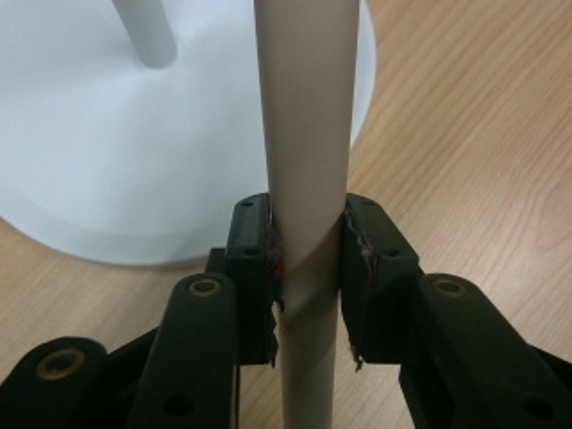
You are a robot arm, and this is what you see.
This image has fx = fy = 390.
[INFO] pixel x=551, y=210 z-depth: 0.178 m
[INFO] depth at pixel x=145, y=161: 0.173 m
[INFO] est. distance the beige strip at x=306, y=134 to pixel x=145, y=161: 0.119 m
